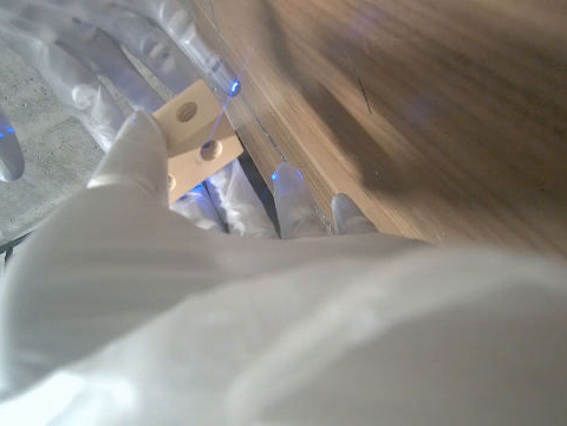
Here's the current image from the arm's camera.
Say how far the spot at (70, 65) is from the block at (193, 141). Answer in centimeters. A rough figure will do. Digits only.

10

Say how far the spot at (95, 53) is from the spot at (462, 170). Answer in centimeters. A rough figure will do. Digits only.

22

Say how far the spot at (533, 172) is from the spot at (269, 117). Answer in centimeters. A rough figure will do. Digits only.

32

Say how far the spot at (70, 21) is from the spot at (509, 62). Answer in centimeters. A rough figure will do. Digits only.

21

